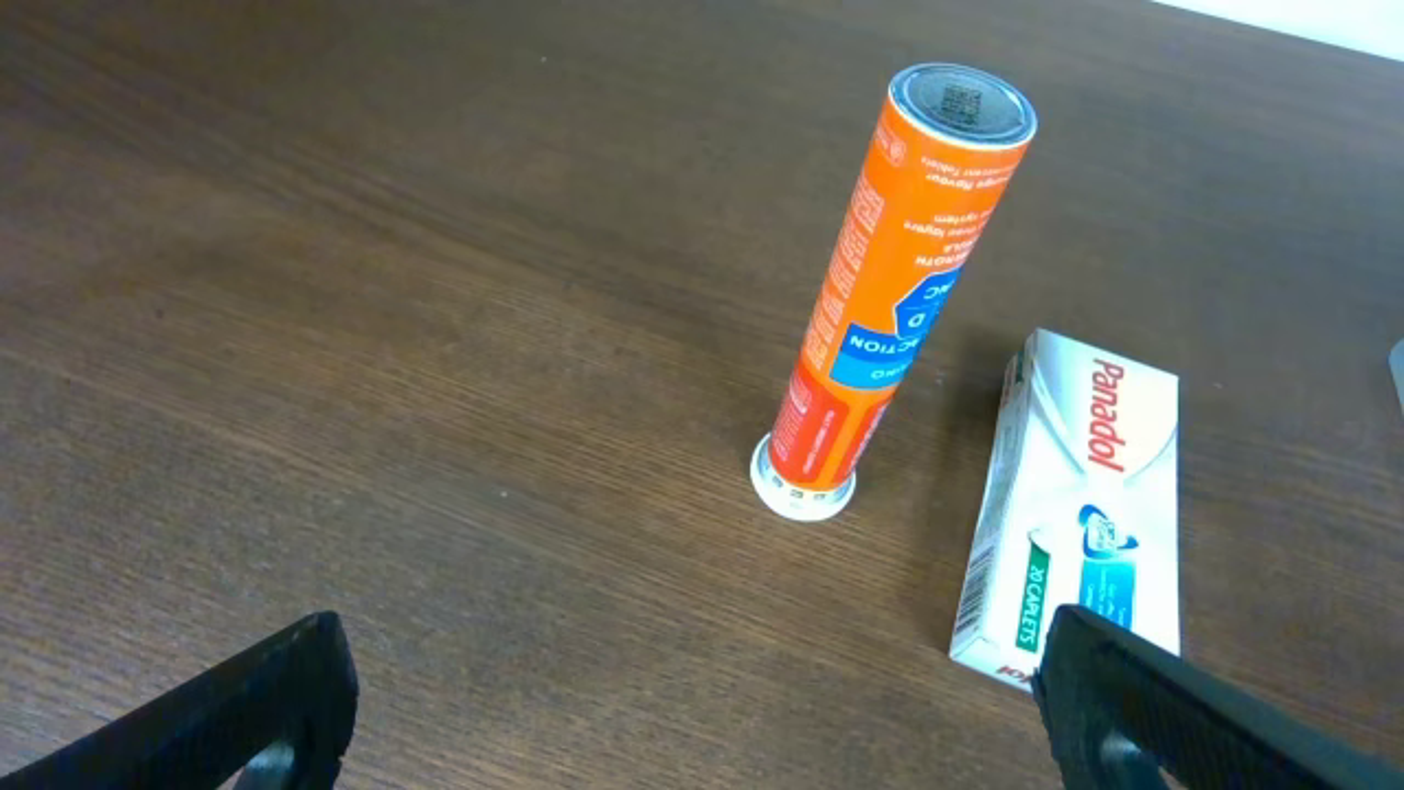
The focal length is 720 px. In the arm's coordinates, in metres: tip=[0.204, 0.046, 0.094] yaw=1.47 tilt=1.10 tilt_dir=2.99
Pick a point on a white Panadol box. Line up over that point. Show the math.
White Panadol box: at (1076, 534)
Where the gripper would land: (654, 778)
Error right in the image ≈ 0.118 m
Error up in the image ≈ 0.061 m
Image right, in the arm's axes = (cos(yaw), sin(yaw)) = (cos(1.47), sin(1.47)) = (0.101, 0.995)
Image up, in the arm's axes = (-sin(yaw), cos(yaw)) = (-0.995, 0.101)
Move = error right × image right + error up × image up = 0.118 × (0.101, 0.995) + 0.061 × (-0.995, 0.101) = (-0.049, 0.124) m
Target = tip + move = (0.204, 0.046) + (-0.049, 0.124) = (0.155, 0.170) m
Length of the move = √((-0.049)² + 0.124²) = 0.133 m
Lined up before moving (within 0.02 m)? 0.133 ≥ 0.02, so no
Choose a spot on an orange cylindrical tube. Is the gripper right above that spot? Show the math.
Orange cylindrical tube: at (957, 121)
Where the gripper would land: (654, 778)
Error right in the image ≈ 0.044 m
Error up in the image ≈ 0.088 m
Image right, in the arm's axes = (cos(yaw), sin(yaw)) = (cos(1.47), sin(1.47)) = (0.101, 0.995)
Image up, in the arm's axes = (-sin(yaw), cos(yaw)) = (-0.995, 0.101)
Move = error right × image right + error up × image up = 0.044 × (0.101, 0.995) + 0.088 × (-0.995, 0.101) = (-0.083, 0.053) m
Target = tip + move = (0.204, 0.046) + (-0.083, 0.053) = (0.121, 0.099) m
Length of the move = √((-0.083)² + 0.053²) = 0.098 m
Lined up (within 0.02 m)? 0.098 ≥ 0.02, so no
